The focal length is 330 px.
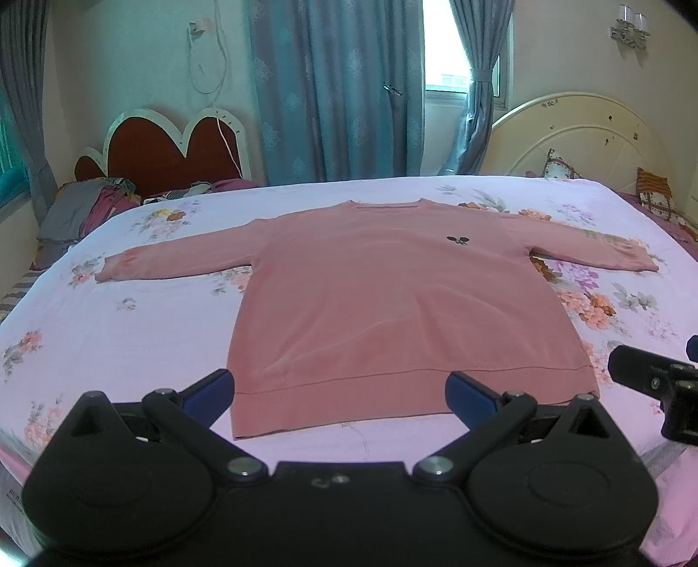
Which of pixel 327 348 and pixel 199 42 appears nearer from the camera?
pixel 327 348

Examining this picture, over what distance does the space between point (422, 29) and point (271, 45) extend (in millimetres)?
727

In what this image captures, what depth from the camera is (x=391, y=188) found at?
32.68 inches

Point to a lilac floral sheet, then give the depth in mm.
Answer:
(109, 332), 428 mm

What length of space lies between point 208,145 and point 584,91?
2203 mm

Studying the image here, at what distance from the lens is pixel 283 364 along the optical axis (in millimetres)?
369

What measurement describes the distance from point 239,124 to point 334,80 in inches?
21.89

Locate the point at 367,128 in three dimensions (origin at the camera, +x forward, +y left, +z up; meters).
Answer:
(1.499, -0.126, 0.836)

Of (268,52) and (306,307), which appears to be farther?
(268,52)

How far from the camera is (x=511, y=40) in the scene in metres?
1.15

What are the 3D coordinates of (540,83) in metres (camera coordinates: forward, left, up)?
(1.265, -1.097, 1.166)

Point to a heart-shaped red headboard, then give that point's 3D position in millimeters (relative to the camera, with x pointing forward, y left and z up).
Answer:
(170,148), at (1547, 985, 833)

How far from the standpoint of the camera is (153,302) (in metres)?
0.48

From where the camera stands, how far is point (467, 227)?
2.074ft

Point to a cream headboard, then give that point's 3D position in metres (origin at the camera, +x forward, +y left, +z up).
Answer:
(580, 135), at (1.337, -1.381, 0.917)

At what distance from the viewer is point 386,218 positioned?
0.68 m

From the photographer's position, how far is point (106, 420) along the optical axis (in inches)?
2.62

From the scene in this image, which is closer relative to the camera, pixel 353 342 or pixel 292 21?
pixel 353 342

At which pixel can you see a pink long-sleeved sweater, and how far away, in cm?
(393, 301), 45.1 cm

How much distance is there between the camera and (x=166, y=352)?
395 mm

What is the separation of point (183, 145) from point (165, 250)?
4.251 ft
